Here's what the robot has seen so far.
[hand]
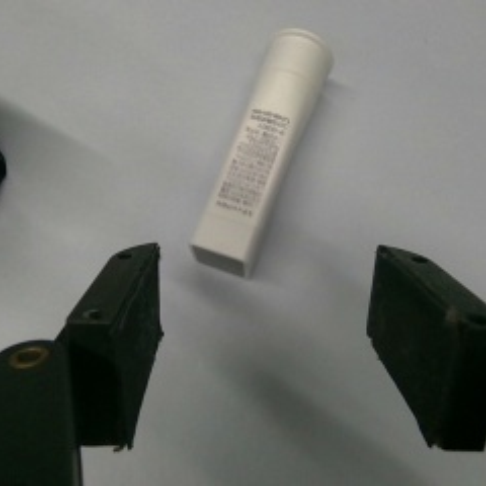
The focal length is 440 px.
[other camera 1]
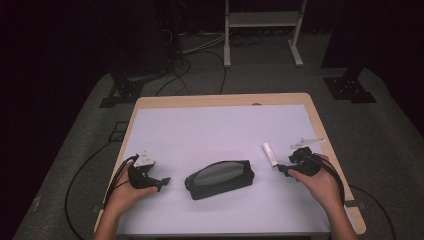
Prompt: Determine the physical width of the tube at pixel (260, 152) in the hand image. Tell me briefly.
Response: I'd say 1.9 centimeters.

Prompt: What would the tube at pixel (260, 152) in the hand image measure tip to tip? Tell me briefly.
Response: Maybe 9.0 centimeters.

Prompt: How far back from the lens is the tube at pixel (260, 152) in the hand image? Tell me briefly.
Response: Approximately 14.3 centimeters.

